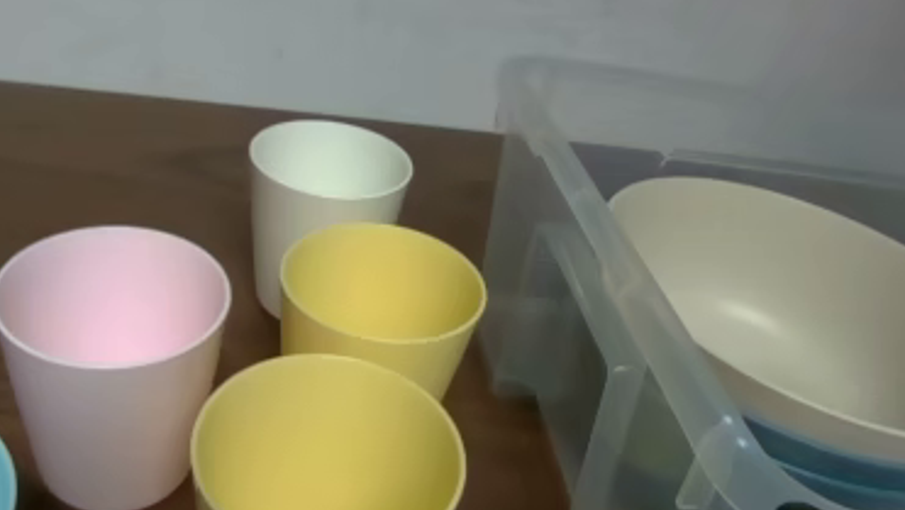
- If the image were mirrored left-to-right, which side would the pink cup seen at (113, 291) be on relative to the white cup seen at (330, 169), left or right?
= right
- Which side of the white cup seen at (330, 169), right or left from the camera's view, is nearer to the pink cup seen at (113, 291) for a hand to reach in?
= left
